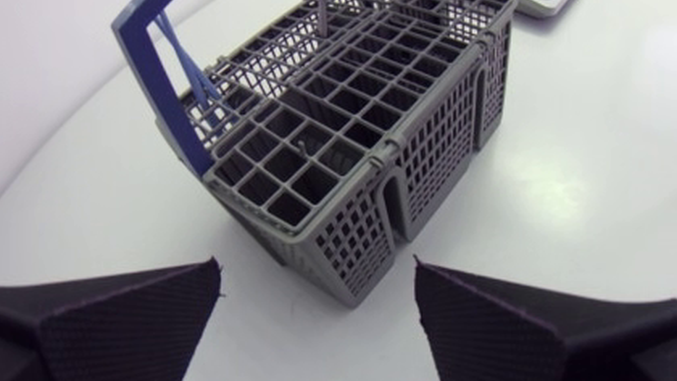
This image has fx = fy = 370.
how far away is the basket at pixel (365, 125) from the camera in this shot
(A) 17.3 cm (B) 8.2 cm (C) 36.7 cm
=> A
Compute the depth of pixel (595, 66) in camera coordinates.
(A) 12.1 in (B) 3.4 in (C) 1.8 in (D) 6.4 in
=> A
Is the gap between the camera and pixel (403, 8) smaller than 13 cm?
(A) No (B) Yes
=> A
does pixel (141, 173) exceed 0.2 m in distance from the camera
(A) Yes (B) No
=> A
